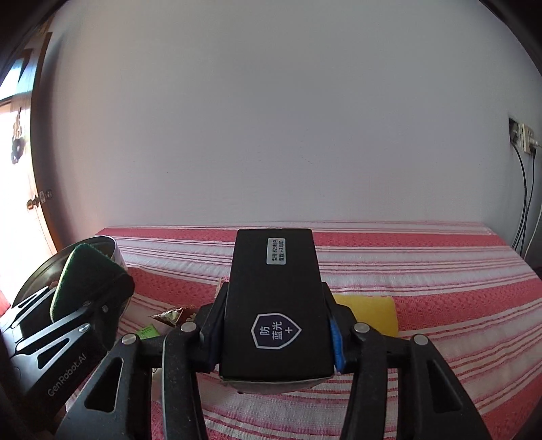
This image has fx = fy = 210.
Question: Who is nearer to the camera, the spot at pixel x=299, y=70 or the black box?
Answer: The black box is nearer.

